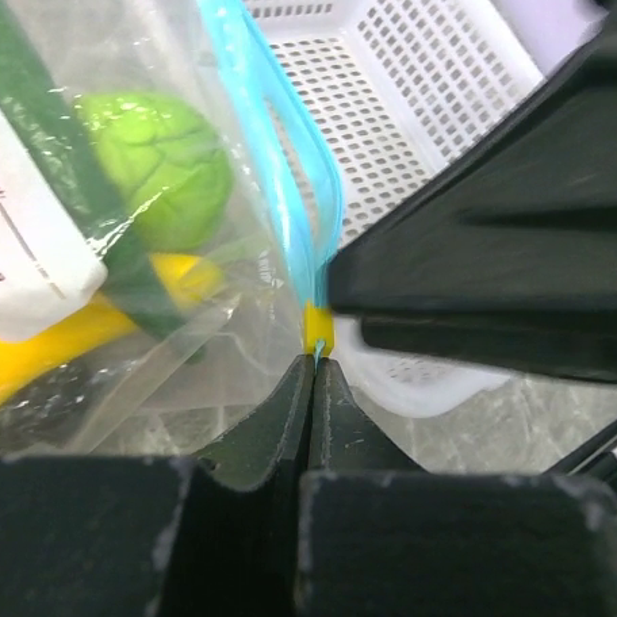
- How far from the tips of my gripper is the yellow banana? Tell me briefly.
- Looks like 0.11m.
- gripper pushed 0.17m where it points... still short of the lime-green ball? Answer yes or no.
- No.
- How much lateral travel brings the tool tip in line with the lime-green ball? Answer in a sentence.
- It's 0.07m left.
